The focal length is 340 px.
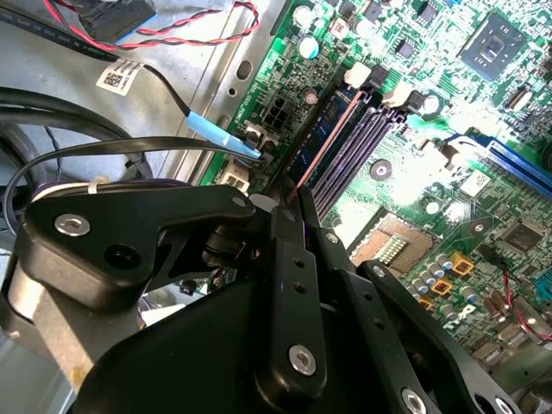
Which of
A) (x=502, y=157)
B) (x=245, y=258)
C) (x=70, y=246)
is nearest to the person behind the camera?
(x=70, y=246)

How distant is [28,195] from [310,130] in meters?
0.14

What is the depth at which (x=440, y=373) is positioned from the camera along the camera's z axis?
0.282ft

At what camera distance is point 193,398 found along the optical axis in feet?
0.18

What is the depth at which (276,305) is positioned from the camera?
0.07 m

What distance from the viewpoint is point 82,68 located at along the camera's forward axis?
163 mm

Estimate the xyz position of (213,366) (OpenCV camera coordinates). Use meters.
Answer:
(-0.011, 0.029, 0.062)

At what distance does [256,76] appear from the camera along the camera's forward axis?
155 millimetres

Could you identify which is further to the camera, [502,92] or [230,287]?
[502,92]

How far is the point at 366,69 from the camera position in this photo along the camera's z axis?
0.456 ft

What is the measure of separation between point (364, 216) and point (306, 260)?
110 mm

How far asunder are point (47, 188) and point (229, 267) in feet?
0.26

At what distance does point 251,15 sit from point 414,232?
0.477 feet

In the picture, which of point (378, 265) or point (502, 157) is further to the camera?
point (502, 157)

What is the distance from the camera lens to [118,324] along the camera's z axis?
6.5cm

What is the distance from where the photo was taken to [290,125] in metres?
0.17

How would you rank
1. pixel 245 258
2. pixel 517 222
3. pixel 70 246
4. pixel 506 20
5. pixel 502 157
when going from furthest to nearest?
pixel 517 222
pixel 502 157
pixel 506 20
pixel 245 258
pixel 70 246

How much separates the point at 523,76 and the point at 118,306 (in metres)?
0.19

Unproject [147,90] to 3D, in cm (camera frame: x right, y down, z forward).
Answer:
(-6.4, -5.8, 16.9)

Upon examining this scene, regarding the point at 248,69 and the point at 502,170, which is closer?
the point at 248,69

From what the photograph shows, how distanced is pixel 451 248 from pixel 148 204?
0.619 feet

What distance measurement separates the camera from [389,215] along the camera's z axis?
193mm

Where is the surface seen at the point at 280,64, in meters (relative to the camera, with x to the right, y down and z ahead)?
(0.003, -0.064, 0.153)
